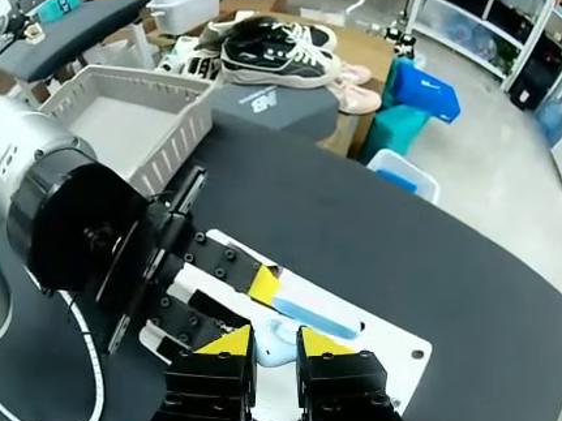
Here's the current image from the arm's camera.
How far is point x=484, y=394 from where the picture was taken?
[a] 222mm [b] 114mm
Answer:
a
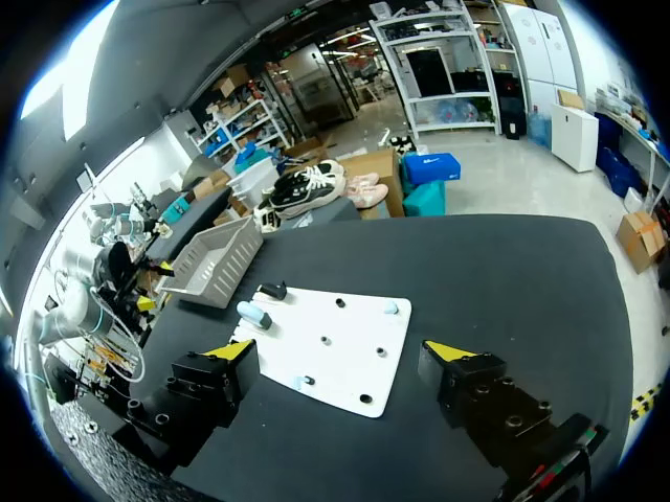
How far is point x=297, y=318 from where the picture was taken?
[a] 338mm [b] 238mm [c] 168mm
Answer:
a
